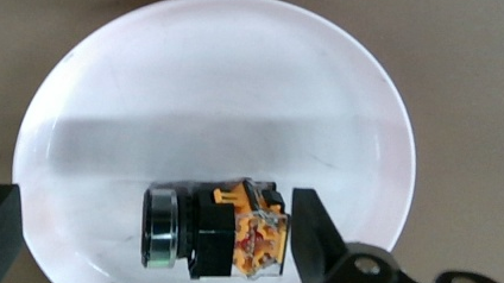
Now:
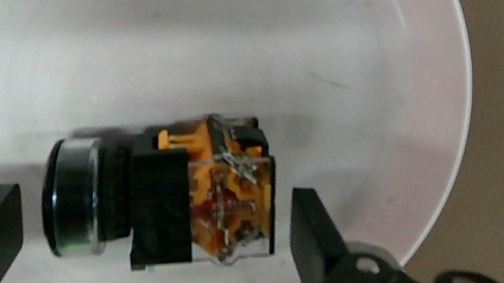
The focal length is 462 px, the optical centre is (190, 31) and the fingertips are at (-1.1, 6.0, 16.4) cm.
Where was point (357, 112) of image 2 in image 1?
[340, 184]
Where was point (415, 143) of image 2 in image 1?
[377, 207]
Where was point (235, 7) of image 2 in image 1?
[269, 111]
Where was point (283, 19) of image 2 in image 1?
[299, 121]
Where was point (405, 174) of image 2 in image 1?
[369, 226]
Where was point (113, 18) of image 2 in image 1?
[189, 112]
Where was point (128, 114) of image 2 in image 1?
[191, 173]
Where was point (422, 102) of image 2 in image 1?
[383, 182]
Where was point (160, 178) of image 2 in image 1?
[218, 223]
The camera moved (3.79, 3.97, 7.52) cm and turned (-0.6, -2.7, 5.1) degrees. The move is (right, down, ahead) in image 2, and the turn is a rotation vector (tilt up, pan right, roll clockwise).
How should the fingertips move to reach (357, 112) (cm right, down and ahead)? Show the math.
Match in image 1: (340, 184)
Lens distortion: small
Without the rotation = (340, 184) rotated by (0.6, 2.7, -5.1) degrees = (377, 166)
Shift in y = 166 - 112 = 54 px
Pixels from centre = 166 - 31 = 135 px
Depth = (focal length · move down - pixels from centre · move ahead) / shift = (462 · 3.97 - 135 · 7.52) / 54 = (1834.14 - 1015.2) / 54 = 818.94 / 54 = 15.2 cm
Right of the camera = (x - centre x) · depth / focal length = (357 - 190) · 15.2 / 462 = 5.5 cm
Down from the camera = (y - centre y) · depth / focal length = (112 - 31) · 15.2 / 462 = 2.7 cm
Offset = (right, down, depth) - fingertips = (5.5, 2.7, 15.2) - (-1.1, 6.0, 16.4) = (6.6, -3.3, -1.2) cm
Would closing now pinch that exact spot? no
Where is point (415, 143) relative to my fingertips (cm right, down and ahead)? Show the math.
Match in image 1: (377, 207)
Lens distortion: small
Without the rotation = (377, 207) rotated by (0.6, 2.7, -5.1) degrees = (417, 187)
Shift in y = 187 - 143 = 44 px
Pixels from centre = 187 - 31 = 156 px
Depth = (focal length · move down - pixels from centre · move ahead) / shift = (462 · 3.97 - 156 · 7.52) / 44 = (1834.14 - 1173.12) / 44 = 661.02 / 44 = 15.0 cm
Right of the camera = (x - centre x) · depth / focal length = (415 - 190) · 15.0 / 462 = 7.3 cm
Down from the camera = (y - centre y) · depth / focal length = (143 - 31) · 15.0 / 462 = 3.6 cm
Offset = (right, down, depth) - fingertips = (7.3, 3.6, 15.0) - (-1.1, 6.0, 16.4) = (8.4, -2.4, -1.4) cm
Would closing now pinch that exact spot? no
